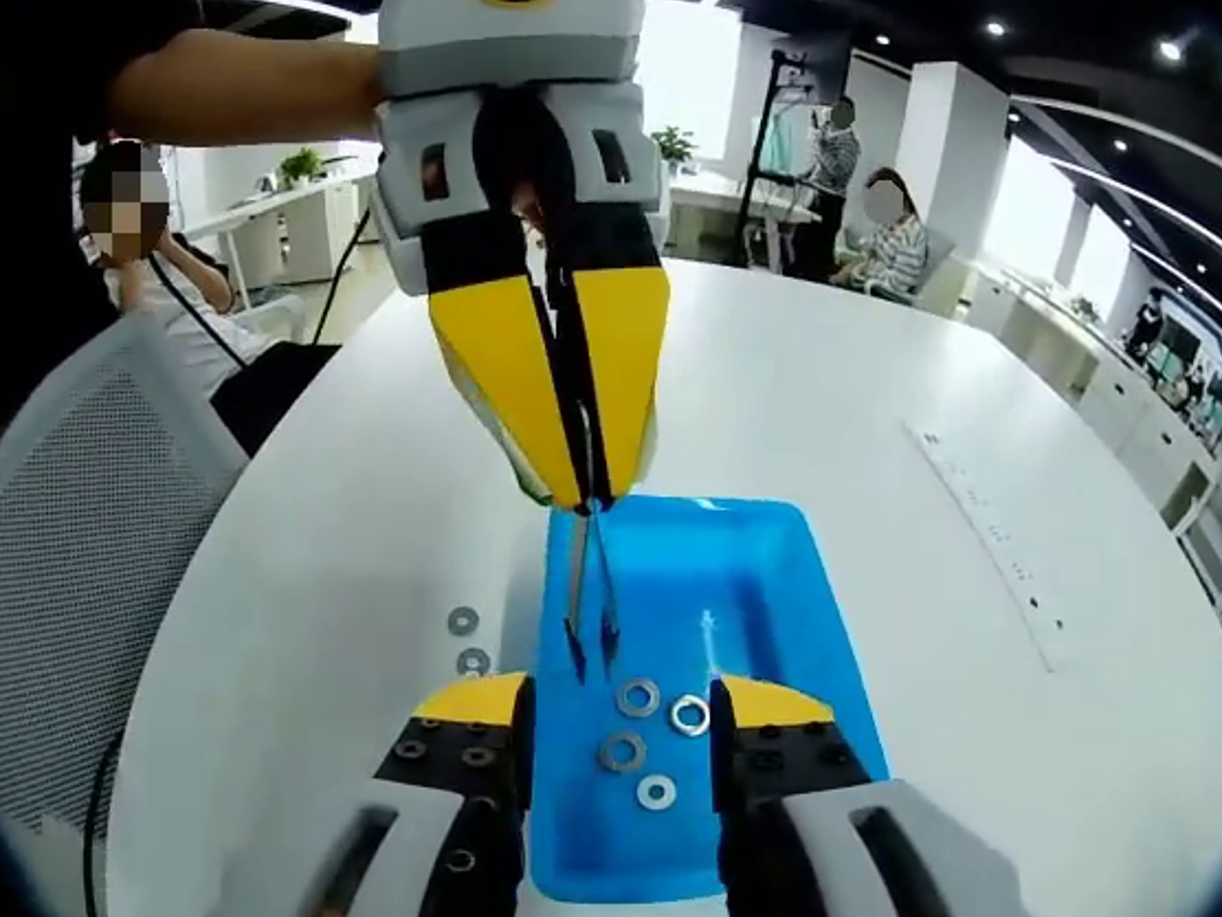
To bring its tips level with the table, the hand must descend 7.5 centimetres.
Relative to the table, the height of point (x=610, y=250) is 17.7 centimetres.
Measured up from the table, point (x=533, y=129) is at 20.4 centimetres.
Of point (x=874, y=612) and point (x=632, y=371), point (x=874, y=612) is lower.
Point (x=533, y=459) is 14.8 centimetres above the table.
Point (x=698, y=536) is 3.3 centimetres above the table.
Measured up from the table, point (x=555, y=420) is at 15.3 centimetres.
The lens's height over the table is 20.3 centimetres.
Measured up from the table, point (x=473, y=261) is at 17.5 centimetres.
